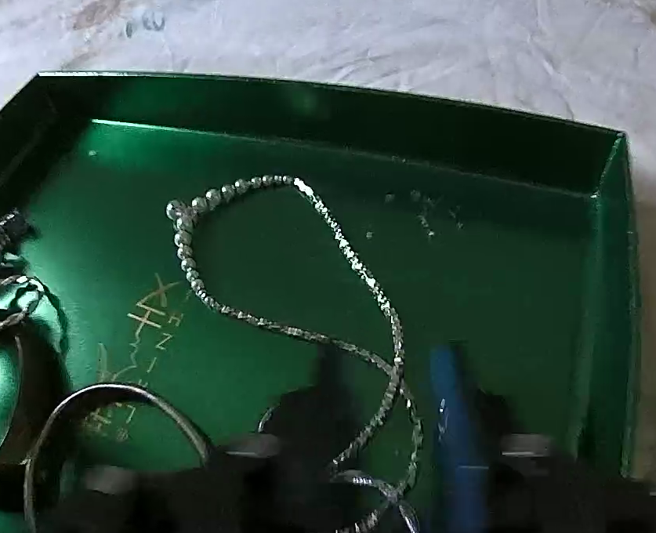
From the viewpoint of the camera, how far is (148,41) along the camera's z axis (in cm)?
28.8

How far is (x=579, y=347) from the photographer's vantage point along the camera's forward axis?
0.435ft

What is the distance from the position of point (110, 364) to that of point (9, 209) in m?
0.124

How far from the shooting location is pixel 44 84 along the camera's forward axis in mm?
229

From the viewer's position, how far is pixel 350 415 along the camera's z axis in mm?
133

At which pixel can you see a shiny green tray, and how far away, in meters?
(612, 289), 0.126 meters

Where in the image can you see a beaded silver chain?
(295, 266)

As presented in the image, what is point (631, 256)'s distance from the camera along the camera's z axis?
114mm

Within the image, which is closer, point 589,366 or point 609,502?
point 609,502

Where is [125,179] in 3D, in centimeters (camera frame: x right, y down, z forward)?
(-9.4, -3.8, 20.6)

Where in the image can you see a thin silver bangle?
[106,422]

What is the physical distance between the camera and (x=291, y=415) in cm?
10.2

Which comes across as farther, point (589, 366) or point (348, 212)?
point (348, 212)

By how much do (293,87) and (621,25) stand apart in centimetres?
21.4

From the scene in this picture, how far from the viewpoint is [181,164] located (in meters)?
0.204

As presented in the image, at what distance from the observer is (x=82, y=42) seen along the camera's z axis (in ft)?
1.035

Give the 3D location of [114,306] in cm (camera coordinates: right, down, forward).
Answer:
(-7.9, 1.6, 16.7)

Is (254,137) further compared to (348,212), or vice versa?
(254,137)

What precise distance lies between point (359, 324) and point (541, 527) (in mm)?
94

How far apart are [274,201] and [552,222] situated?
104 mm
